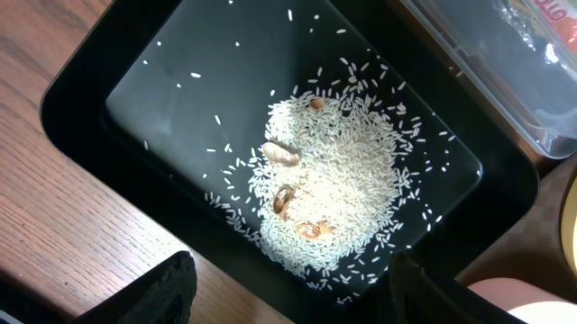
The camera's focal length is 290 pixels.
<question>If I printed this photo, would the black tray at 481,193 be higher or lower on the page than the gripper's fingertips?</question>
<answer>Higher</answer>
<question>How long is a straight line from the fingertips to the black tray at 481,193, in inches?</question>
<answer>About 7.7 in</answer>
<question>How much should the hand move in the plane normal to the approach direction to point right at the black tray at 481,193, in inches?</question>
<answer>Right by 5.8 in, down by 1.9 in</answer>
